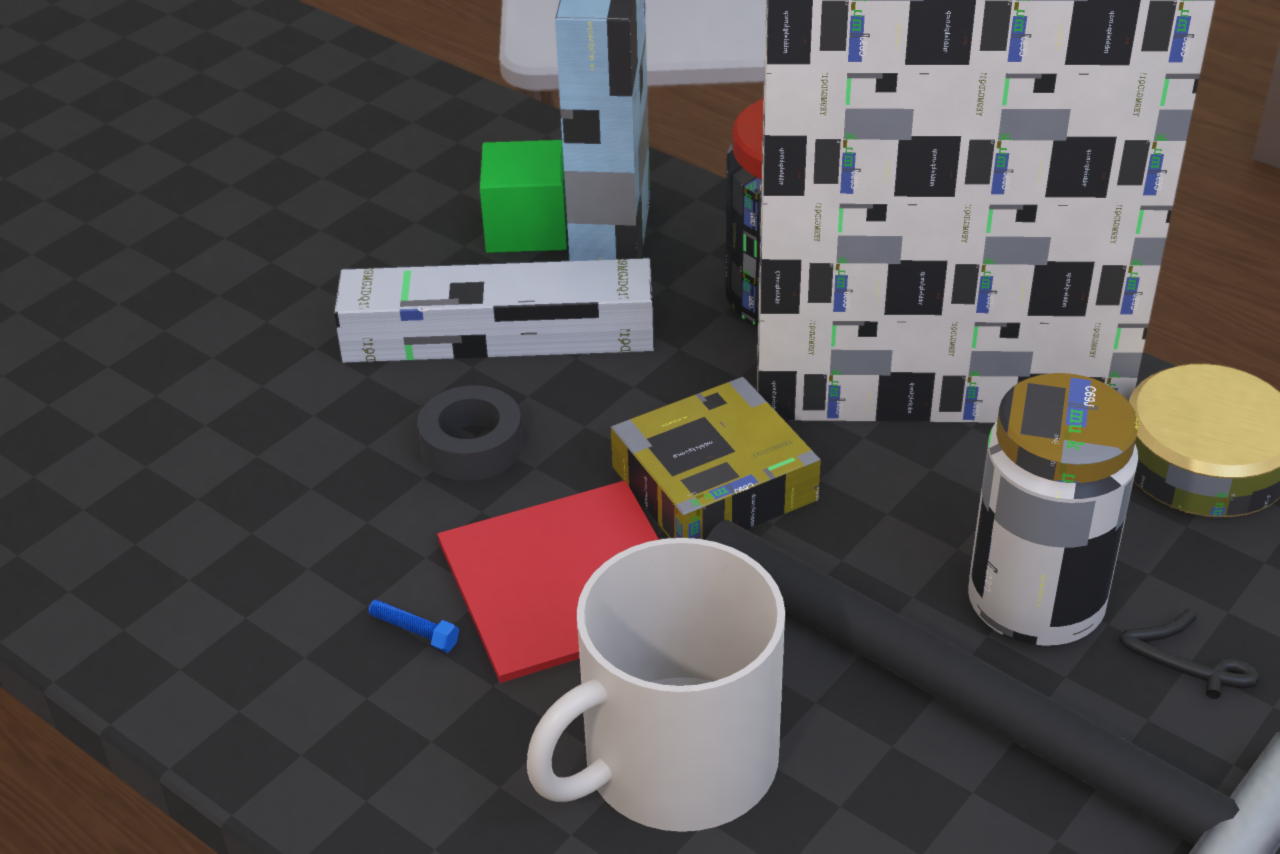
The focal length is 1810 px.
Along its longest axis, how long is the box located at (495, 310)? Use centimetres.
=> 17 cm.
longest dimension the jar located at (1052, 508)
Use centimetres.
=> 13 cm.
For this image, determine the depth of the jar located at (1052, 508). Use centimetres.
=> 78 cm.
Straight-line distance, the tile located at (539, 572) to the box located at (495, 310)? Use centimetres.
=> 18 cm.
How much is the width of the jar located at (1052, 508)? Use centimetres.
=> 6 cm.
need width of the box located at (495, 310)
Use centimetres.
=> 5 cm.
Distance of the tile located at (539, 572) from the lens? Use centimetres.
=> 88 cm.
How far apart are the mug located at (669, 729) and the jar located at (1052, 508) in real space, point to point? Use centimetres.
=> 19 cm.
